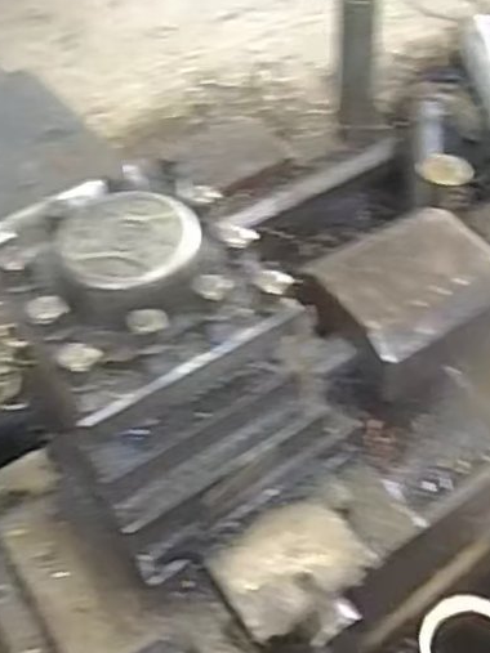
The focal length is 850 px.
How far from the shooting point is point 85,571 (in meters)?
0.617

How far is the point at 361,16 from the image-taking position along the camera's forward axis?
33.76 inches

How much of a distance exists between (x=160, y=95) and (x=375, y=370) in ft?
6.127

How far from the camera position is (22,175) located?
810 mm

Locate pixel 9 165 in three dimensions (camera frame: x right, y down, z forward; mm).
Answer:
(-218, -152, 819)

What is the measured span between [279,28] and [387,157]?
1754 millimetres

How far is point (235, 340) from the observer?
53.4 centimetres

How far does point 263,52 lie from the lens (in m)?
2.501

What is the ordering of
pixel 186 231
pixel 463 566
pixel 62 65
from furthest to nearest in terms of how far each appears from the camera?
pixel 62 65, pixel 463 566, pixel 186 231

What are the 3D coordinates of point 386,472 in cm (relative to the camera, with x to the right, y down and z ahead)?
(10.8, 11.0, 64.7)

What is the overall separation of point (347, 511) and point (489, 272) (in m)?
0.214

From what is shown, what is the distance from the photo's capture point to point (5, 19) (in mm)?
2622

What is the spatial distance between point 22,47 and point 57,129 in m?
1.830

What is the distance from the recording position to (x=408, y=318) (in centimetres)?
62.6

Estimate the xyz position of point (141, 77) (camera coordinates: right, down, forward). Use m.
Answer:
(-0.292, -0.706, 2.420)

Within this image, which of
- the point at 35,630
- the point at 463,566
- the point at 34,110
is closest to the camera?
the point at 35,630

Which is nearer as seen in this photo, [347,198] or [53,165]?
[53,165]

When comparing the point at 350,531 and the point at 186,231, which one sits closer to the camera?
the point at 186,231

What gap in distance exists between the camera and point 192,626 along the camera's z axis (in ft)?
1.978

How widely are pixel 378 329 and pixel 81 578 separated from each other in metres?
0.270

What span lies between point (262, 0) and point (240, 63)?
0.317 meters

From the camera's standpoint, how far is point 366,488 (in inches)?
25.29

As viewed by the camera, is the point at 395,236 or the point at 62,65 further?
the point at 62,65
